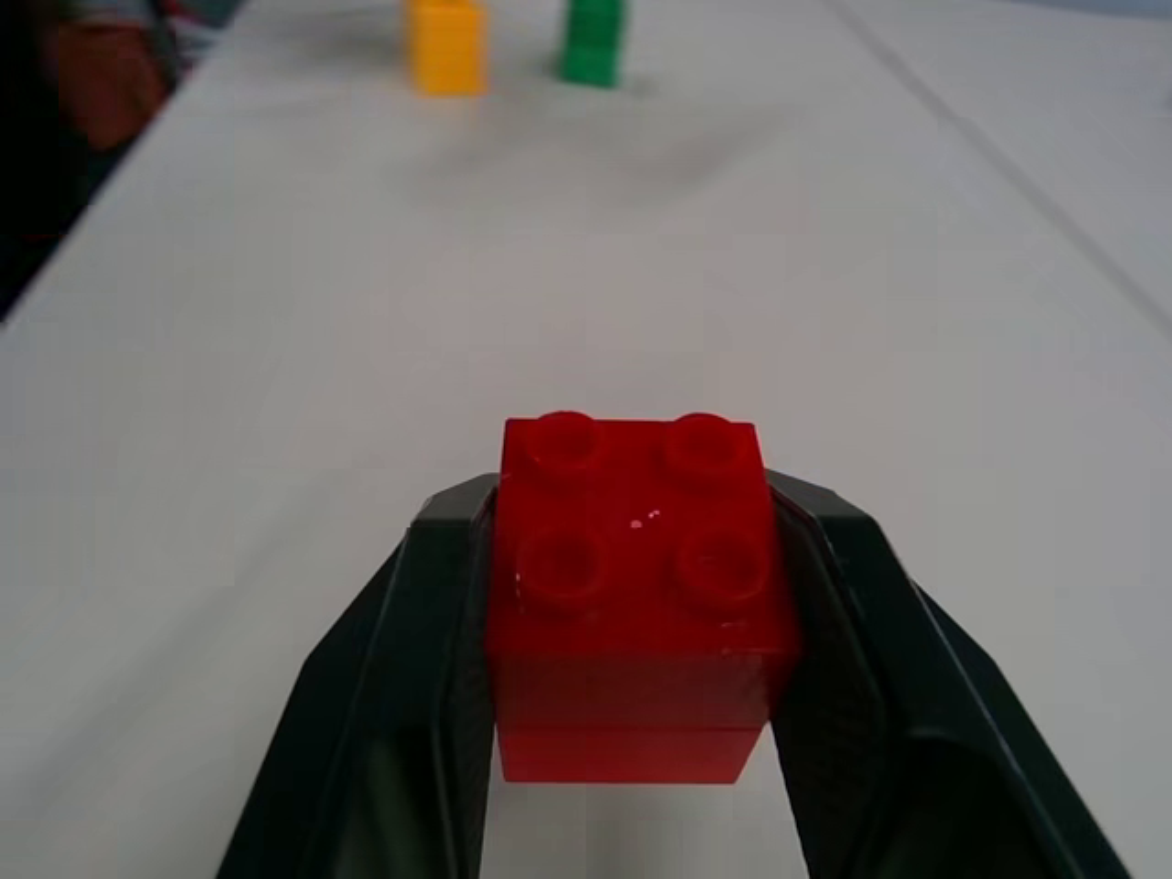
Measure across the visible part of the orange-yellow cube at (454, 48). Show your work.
Real size ≈ 3.3 cm
Endpoints: (409, 48), (486, 48)
Size in pixels = 486 − 409 = 77 px
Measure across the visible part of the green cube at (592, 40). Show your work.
Real size ≈ 2.8 cm
Endpoints: (563, 36), (621, 45)
Size in pixels = √((621 − 563)² + (45 − 36)²) = 59 px
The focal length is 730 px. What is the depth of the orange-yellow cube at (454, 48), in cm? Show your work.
Depth = focal length × real size ÷ size in pixels = 730 × 3.3 ÷ 77 = 31.3 cm
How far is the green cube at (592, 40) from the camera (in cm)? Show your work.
Depth = focal length × real size ÷ size in pixels = 730 × 2.8 ÷ 59 = 34.6 cm
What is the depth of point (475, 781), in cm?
6.6
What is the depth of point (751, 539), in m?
0.07
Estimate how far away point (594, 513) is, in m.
0.08
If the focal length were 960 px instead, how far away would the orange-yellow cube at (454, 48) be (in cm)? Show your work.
Depth = focal length × real size ÷ size in pixels = 960 × 3.3 ÷ 77 = 41.1 cm
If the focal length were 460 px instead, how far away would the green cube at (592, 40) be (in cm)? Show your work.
Depth = focal length × real size ÷ size in pixels = 460 × 2.8 ÷ 59 = 21.8 cm
